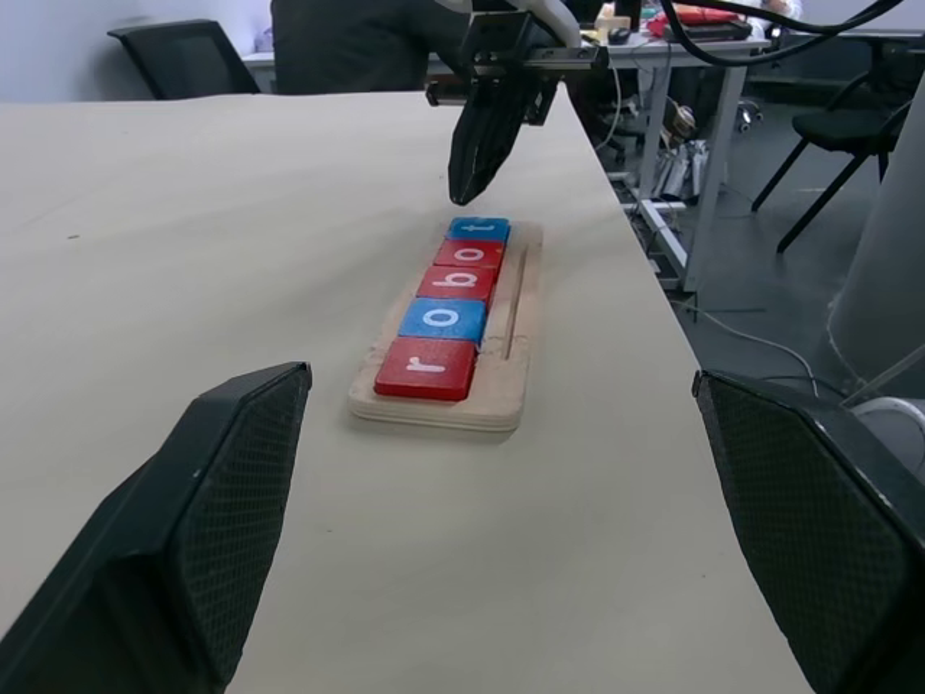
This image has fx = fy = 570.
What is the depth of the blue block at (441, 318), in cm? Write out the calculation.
Real span: about 3.1 cm
Edge pixels: (405, 315), (484, 322)
Span in the image = sqrt((484 - 405)^2 + (322 - 315)^2) = 79 px
Distance from the camera = focal length * real span / span in the image = 570 * 3.1 / 79 = 22.4 cm
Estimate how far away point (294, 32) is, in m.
0.962
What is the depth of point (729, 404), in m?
0.090
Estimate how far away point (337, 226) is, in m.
0.332
